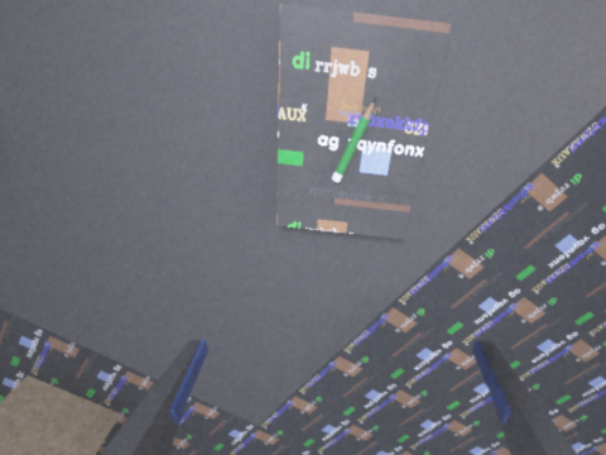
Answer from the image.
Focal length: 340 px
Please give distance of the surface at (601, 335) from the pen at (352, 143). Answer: 64 inches
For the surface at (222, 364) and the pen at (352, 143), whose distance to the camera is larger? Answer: the surface at (222, 364)
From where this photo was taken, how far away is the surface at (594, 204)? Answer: 41 inches
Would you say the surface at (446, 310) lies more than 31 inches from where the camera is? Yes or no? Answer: yes
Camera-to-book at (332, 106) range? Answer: 14 inches
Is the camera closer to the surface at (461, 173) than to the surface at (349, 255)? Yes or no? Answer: yes
